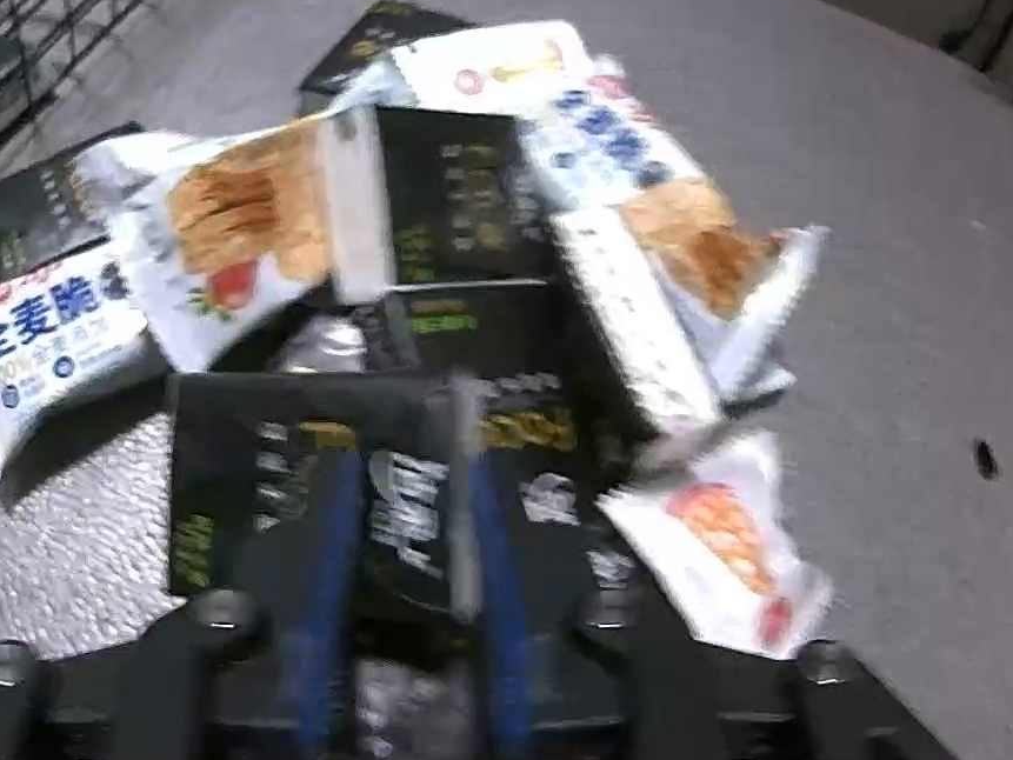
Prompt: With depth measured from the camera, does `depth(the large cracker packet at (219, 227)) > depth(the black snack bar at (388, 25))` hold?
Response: no

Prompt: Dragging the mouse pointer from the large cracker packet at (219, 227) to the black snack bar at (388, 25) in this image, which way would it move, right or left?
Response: right

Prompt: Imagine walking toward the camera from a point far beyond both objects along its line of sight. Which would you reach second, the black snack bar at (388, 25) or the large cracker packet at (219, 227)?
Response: the large cracker packet

